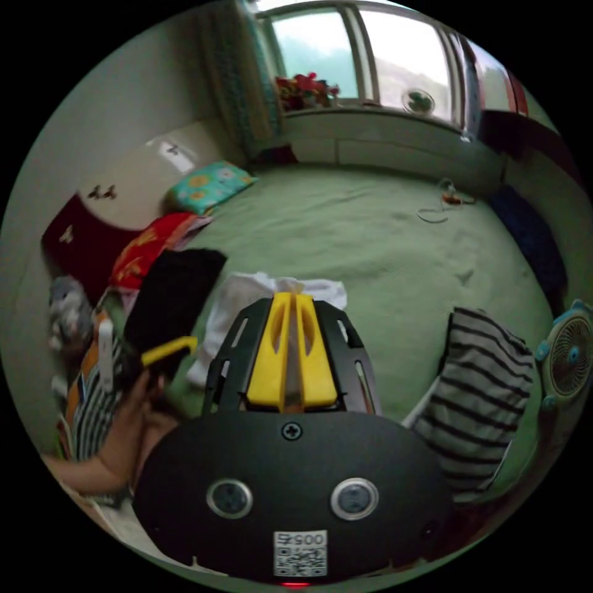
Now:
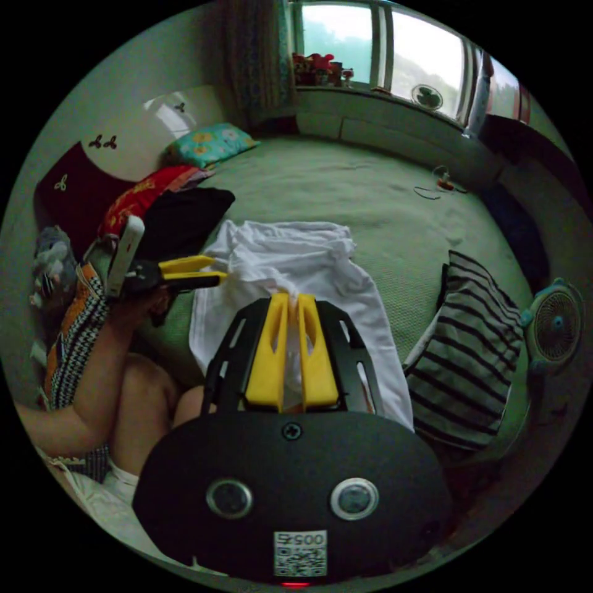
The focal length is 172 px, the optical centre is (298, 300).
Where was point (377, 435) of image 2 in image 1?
on the gripper
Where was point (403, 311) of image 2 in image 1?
[398, 382]
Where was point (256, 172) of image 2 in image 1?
[252, 217]
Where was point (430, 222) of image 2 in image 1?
[437, 256]
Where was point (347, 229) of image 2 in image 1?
[341, 286]
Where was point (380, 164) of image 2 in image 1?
[380, 188]
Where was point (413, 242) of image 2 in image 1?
[416, 290]
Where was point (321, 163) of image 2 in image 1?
[317, 198]
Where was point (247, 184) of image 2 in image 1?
[242, 234]
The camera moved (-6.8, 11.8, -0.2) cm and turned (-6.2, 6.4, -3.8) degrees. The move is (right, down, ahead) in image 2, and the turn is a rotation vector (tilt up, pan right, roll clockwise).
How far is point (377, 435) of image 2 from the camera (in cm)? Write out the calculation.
In image 1: it moves with the camera, so can't triangulate
Depth ≈ 4.2 cm
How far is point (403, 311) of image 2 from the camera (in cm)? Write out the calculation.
In image 1: (398, 382)
Lens distortion: too large to triangulate
Depth ≈ 32.3 cm
